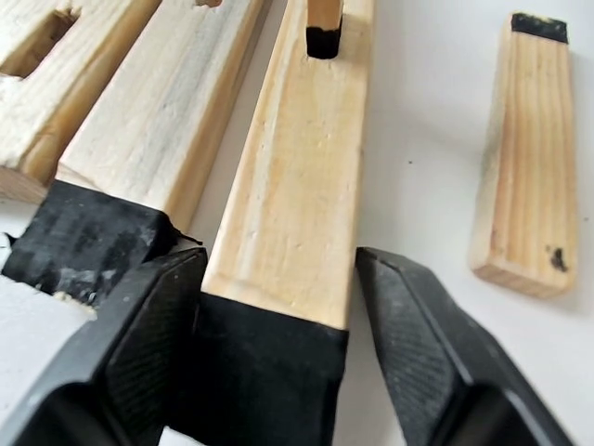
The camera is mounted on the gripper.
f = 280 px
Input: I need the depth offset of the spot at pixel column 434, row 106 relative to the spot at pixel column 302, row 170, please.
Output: approximately 3.7 cm
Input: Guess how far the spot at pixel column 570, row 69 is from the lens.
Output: approximately 12.1 cm
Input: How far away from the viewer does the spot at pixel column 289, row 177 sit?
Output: approximately 8.9 cm
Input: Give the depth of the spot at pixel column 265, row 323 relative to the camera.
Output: approximately 7.6 cm
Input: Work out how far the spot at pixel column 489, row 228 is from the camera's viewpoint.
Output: approximately 9.7 cm
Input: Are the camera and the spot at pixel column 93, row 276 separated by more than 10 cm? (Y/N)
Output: N
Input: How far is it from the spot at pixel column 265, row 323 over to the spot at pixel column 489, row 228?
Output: approximately 8.2 cm
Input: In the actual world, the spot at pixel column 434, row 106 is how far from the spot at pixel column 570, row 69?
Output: approximately 6.1 cm
